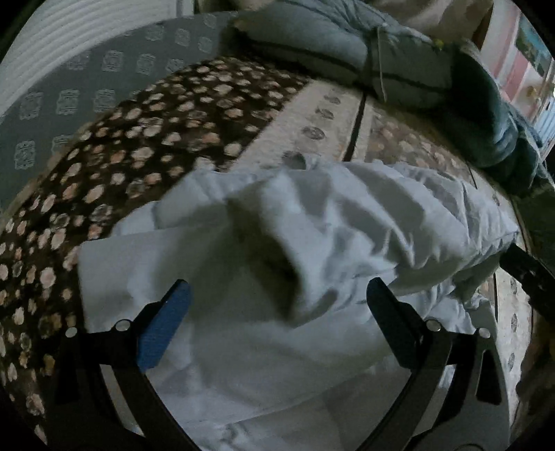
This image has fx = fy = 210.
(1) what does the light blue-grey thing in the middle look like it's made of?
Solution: it looks like it's made of soft fabric.
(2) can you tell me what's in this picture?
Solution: a crumpled light blue-grey piece of fabric lies on a floral bedspread, with two dark gripper fingers reaching in from the bottom.
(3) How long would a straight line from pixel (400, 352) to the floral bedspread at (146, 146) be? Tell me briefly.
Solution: Best guess: 48.9 centimeters.
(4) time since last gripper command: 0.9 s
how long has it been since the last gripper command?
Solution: 0.9 s
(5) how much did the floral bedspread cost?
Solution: i can't tell its price from the photo.
